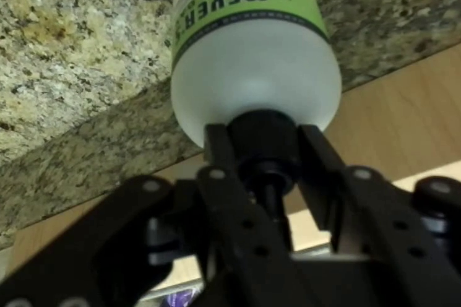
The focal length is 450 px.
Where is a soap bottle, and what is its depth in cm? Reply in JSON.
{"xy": [252, 30], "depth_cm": 16.3}
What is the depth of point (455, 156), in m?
0.17
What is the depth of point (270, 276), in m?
0.08
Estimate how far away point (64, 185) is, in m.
0.32
